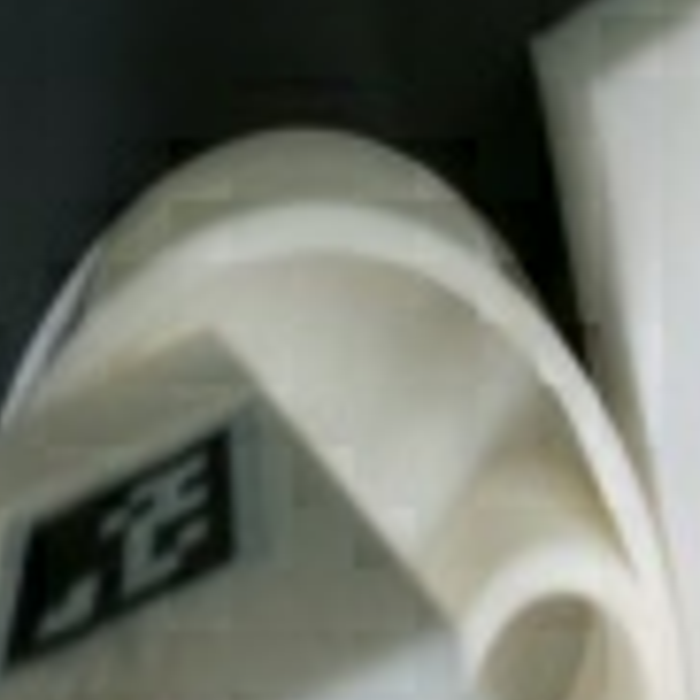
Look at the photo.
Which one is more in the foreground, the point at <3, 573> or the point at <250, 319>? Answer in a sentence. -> The closer one is the point at <3, 573>.
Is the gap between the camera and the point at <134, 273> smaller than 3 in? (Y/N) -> N
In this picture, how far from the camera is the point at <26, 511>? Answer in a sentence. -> The camera is 4.8 in from the point at <26, 511>.
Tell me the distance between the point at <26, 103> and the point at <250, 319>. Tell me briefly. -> roughly 1.5 in
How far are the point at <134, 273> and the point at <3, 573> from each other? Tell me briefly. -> Roughly 1.5 in in a straight line.
